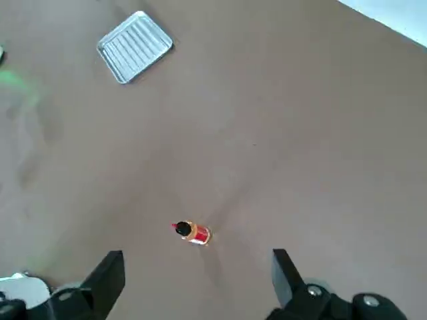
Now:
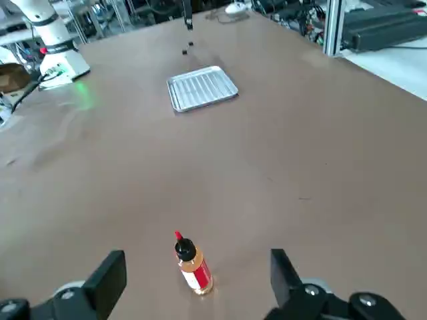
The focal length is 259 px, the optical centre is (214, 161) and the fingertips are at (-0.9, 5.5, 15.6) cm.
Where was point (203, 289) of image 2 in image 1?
[205, 240]
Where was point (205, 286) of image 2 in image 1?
[205, 239]
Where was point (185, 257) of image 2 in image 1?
[184, 233]
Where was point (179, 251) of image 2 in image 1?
[179, 232]
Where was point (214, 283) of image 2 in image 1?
[211, 232]
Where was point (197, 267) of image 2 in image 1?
[196, 233]
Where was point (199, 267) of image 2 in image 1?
[197, 233]
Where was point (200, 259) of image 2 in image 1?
[195, 228]
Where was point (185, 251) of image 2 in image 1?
[183, 231]
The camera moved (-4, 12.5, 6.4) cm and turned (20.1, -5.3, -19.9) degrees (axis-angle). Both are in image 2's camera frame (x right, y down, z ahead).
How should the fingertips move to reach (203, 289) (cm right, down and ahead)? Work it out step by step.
In image 1: (205, 240)
Lens distortion: small
With the camera's turn undone = (205, 240) rotated by (-20.1, 5.3, 19.9) degrees = (180, 348)
Parallax in y = 348 − 289 = 59 px
Pixels from centre = 348 − 161 = 187 px
Depth = (focal length × move down − pixels from centre × move ahead) ÷ parallax = (259 × 12.5 − 187 × 6.4) ÷ 59 = (3237.5 − 1196.8) ÷ 59 = 2040.7 ÷ 59 = 34.6 cm
Right of the camera = (x − centre x) × depth ÷ focal length = (203 − 214) × 34.6 ÷ 259 = -1.5 cm
Down from the camera = (y − centre y) × depth ÷ focal length = (289 − 161) × 34.6 ÷ 259 = 17.1 cm
Offset = (right, down, depth) − fingertips = (-1.5, 17.1, 34.6) − (-0.9, 5.5, 15.6) = (-0.6, 11.6, 19.0) cm
Between the fingers? no
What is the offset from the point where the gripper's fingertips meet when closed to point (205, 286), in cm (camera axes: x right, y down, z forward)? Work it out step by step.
In image 1: (205, 239)
Lens distortion: small
With the camera's turn undone = (205, 239) rotated by (-20.1, 5.3, 19.9) degrees = (181, 347)
Parallax in y = 347 − 286 = 61 px
Pixels from centre = 347 − 161 = 186 px
Depth = (focal length × move down − pixels from centre × move ahead) ÷ parallax = (259 × 12.5 − 186 × 6.4) ÷ 61 = (3237.5 − 1190.4) ÷ 61 = 2047.1 ÷ 61 = 33.6 cm
Right of the camera ≈ -1.2 cm
Down from the camera ≈ 16.4 cm
Offset = (right, down, depth) − fingertips = (-1.2, 16.4, 33.6) − (-0.9, 5.5, 15.6) = (-0.3, 10.9, 18.0) cm
Between the fingers? no
